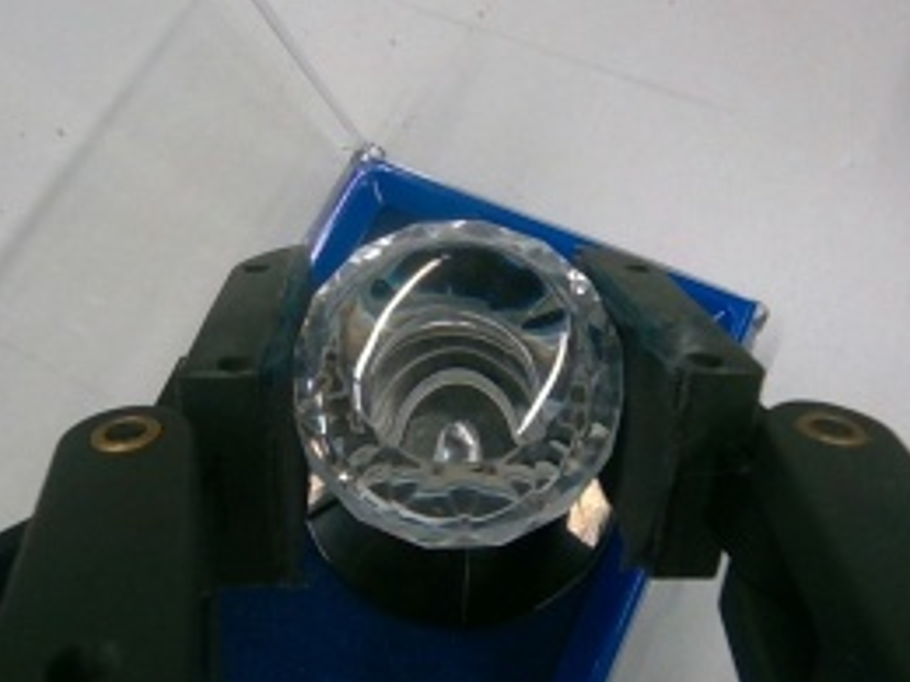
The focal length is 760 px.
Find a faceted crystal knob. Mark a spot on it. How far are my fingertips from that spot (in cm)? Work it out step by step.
Where the fingertips would meet: at (436, 331), depth ≈ 10.8 cm
Faceted crystal knob: at (456, 354), depth ≈ 10.0 cm
Forward = object depth - fingertip depth = 10.0 - 10.8 = -0.8 cm
Right of the fingertips ≈ 0.2 cm
Down from the fingertips ≈ 0.3 cm
Distance = sqrt(forward^2 + right^2 + down^2) = sqrt((-0.8)^2 + 0.2^2 + 0.3^2) = 0.9 cm
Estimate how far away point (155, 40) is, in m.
0.195
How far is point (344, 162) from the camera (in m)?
0.177
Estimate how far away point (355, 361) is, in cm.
9.9
